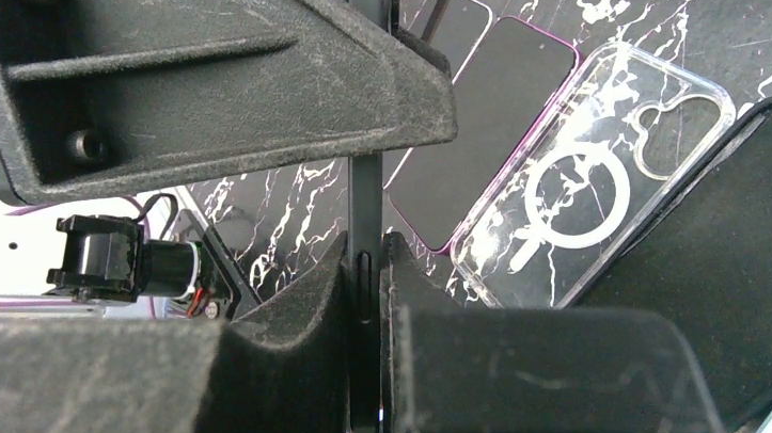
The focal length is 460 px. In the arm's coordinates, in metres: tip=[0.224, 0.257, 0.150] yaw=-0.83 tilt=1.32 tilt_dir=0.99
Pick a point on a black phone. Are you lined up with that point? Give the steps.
Black phone: at (520, 65)
Spot straight below the gripper: (557, 281)
Offset right in the image: about -0.003 m
Offset up in the image: about 0.130 m
Image right, in the arm's axes = (cos(yaw), sin(yaw)) = (cos(-0.83), sin(-0.83)) = (0.675, -0.738)
Image up, in the arm's axes = (-sin(yaw), cos(yaw)) = (0.738, 0.675)
Move = offset right * image right + offset up * image up = -0.003 * (0.675, -0.738) + 0.130 * (0.738, 0.675) = (0.094, 0.090) m
New position = tip + move = (0.224, 0.257) + (0.094, 0.090) = (0.318, 0.347) m
Length of the move = sqrt(0.094^2 + 0.090^2) = 0.130 m
Lined up (within 0.02 m)? 0.130 >= 0.02, so no
